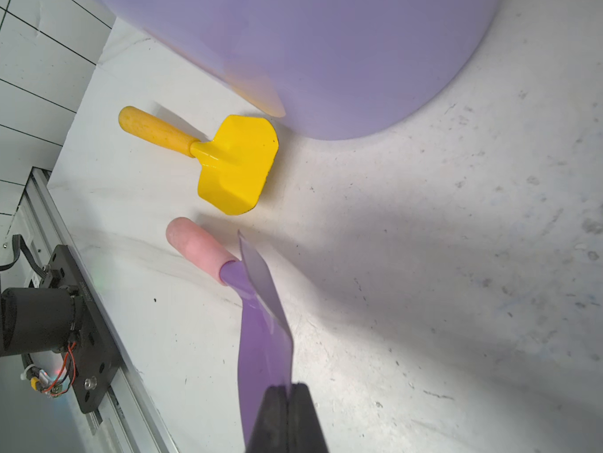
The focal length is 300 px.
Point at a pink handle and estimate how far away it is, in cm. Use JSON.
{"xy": [193, 243], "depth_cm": 22.7}
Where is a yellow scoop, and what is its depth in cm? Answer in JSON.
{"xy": [237, 156], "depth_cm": 24.1}
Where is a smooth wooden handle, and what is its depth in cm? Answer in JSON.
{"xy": [137, 123], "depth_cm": 28.7}
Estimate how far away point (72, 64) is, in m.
0.474
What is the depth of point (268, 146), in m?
0.216
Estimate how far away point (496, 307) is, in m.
0.142
